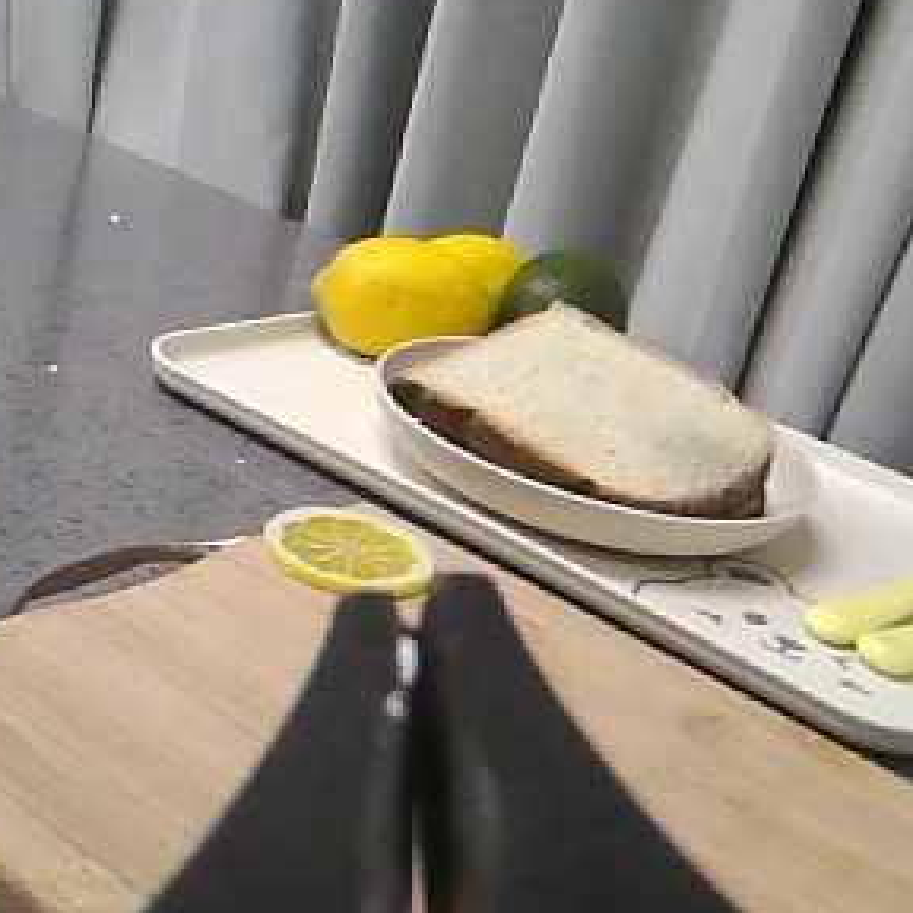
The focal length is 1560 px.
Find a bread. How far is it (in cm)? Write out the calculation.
Location: (591, 413)
Opposite edges: (461, 350), (763, 496)
Size in pixels = sqrt((763 - 461)^2 + (496 - 350)^2) = 335 px
Actual size: about 14.0 cm
Depth = focal length * actual size / size in pixels = 1560 * 14.0 / 335 = 65.2 cm
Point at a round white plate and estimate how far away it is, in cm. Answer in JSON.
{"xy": [550, 508], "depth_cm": 59.0}
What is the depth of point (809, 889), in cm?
39.9
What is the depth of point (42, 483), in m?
0.566
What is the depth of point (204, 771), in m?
0.388
